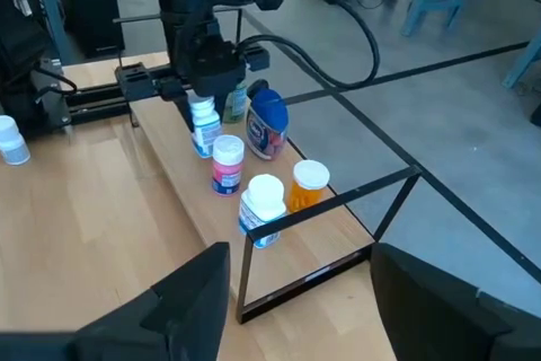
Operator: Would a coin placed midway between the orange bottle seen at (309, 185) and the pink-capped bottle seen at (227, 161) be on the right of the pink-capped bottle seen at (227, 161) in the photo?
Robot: yes
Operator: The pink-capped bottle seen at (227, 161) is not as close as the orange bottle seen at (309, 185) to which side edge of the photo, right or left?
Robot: right
